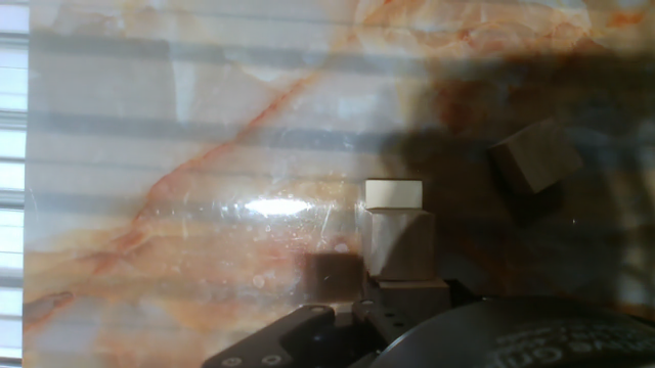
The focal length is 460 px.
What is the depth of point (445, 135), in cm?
26.6
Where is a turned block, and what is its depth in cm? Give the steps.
Position in the image: (399, 229)
Opposite edges: (398, 210), (398, 279)
Size in pixels = 279 - 210 = 69 px
Real size: about 3.0 cm
Depth = focal length * real size / size in pixels = 460 * 3.0 / 69 = 20.0 cm
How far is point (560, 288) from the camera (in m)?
0.27
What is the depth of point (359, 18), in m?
0.27
